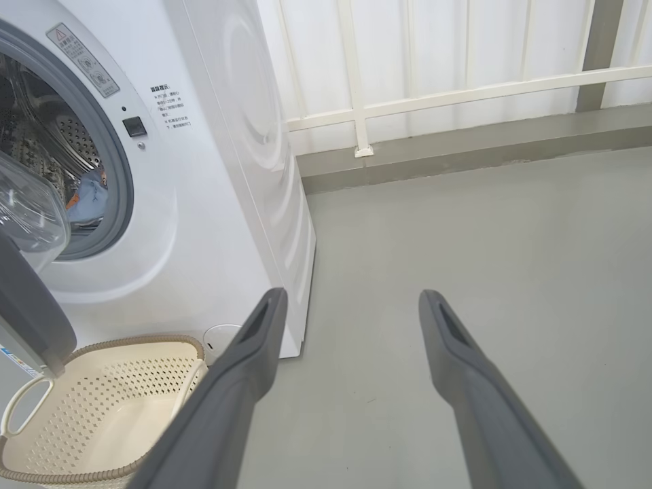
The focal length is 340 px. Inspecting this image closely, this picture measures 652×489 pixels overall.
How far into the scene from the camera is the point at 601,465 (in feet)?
1.225

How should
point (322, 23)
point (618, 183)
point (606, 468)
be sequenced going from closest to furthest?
point (606, 468), point (618, 183), point (322, 23)

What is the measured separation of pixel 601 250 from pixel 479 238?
24.6 centimetres

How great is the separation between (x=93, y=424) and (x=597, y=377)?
0.830 m

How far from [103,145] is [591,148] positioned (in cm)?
129.5

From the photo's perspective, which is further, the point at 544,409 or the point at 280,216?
the point at 280,216

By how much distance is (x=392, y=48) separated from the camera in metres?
1.045

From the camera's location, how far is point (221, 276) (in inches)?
19.69

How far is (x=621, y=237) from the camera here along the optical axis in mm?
679

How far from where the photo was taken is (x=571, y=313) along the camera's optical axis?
55.9 centimetres

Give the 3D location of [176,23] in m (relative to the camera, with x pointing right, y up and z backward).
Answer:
(-0.150, 0.223, -0.332)

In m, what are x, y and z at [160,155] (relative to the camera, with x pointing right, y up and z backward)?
(-0.203, 0.110, -0.415)

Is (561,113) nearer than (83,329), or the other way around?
(83,329)

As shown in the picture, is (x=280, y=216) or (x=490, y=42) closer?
(x=280, y=216)

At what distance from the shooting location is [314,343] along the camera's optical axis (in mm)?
639

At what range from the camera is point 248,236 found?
0.459 m

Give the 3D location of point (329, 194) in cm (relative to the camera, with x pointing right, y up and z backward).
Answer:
(1.5, 17.3, -114.5)

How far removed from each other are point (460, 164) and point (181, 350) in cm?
97.9

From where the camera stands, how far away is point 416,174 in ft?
3.657

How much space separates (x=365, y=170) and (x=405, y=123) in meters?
0.295

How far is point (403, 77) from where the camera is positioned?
1.092m

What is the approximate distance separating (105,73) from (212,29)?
0.445ft

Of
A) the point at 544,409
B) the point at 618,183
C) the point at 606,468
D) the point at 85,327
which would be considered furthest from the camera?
the point at 618,183
